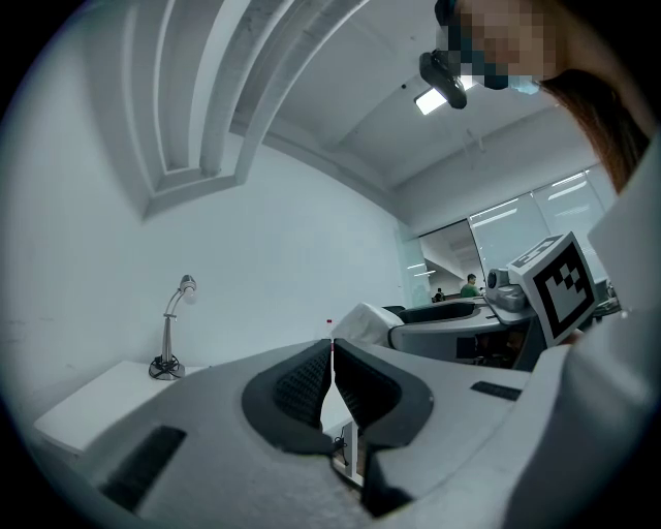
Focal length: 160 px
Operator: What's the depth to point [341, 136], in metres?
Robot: 1.78m
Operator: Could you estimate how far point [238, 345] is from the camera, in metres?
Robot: 0.68m
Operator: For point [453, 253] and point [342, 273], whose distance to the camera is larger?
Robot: point [453, 253]
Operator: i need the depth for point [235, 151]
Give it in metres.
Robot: 0.92m
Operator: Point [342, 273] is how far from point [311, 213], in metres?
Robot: 0.55m
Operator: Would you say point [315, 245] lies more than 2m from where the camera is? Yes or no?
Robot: no
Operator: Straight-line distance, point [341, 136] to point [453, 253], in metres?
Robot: 3.83m
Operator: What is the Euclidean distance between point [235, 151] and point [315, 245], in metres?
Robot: 0.96m
